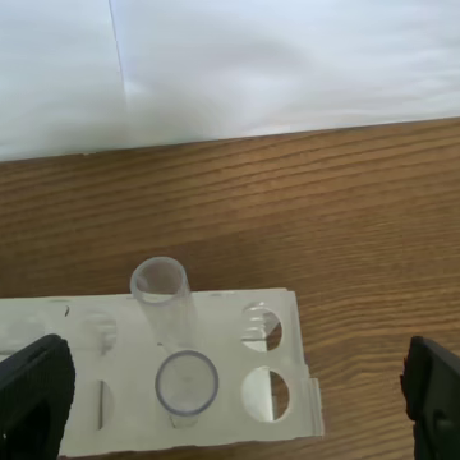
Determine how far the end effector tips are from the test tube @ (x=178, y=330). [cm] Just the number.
6.4
